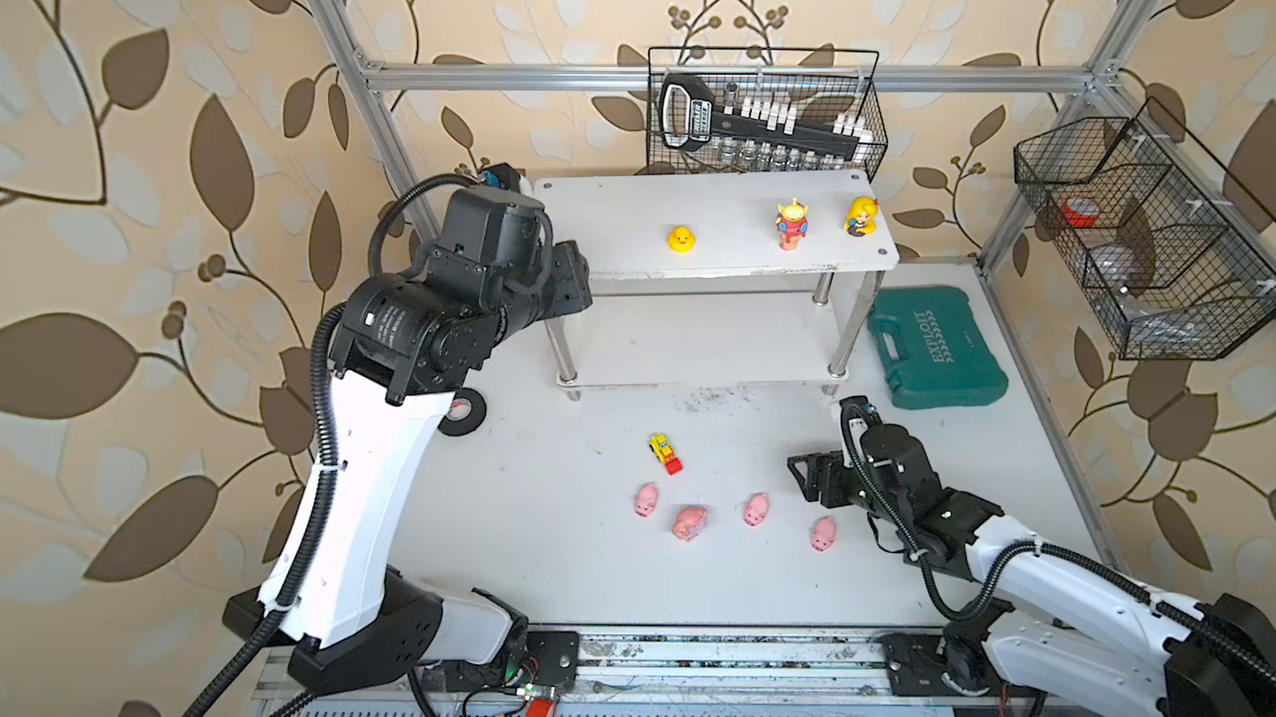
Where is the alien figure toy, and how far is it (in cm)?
(792, 225), 71.7 cm
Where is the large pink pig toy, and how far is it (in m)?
(686, 523), 0.824 m
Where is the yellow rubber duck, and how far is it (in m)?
(680, 239), 0.739 m
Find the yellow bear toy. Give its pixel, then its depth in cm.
(859, 220), 76.0 cm
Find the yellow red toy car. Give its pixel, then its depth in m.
(662, 446), 0.930 m
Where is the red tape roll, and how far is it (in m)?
(1081, 211), 0.816 m
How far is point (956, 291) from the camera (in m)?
1.10
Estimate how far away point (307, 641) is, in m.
0.37
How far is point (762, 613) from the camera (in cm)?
79.1
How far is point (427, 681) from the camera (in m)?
0.73
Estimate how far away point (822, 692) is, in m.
0.74
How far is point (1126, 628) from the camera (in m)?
0.46
